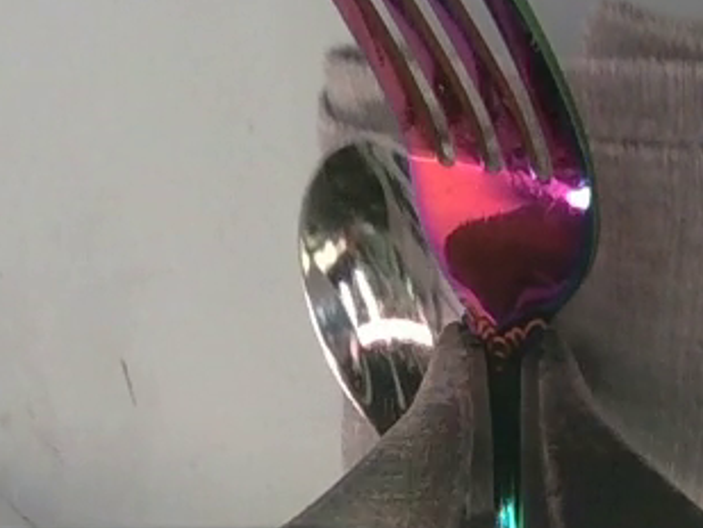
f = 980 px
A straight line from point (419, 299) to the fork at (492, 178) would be 3 centimetres long.
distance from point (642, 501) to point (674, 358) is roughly 5 centimetres
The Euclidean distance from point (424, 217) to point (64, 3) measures 12 centimetres.
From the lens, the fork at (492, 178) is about 12 centimetres away.
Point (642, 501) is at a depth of 8 centimetres.
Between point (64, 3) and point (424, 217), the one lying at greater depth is point (64, 3).
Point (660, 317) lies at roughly 13 centimetres from the camera.
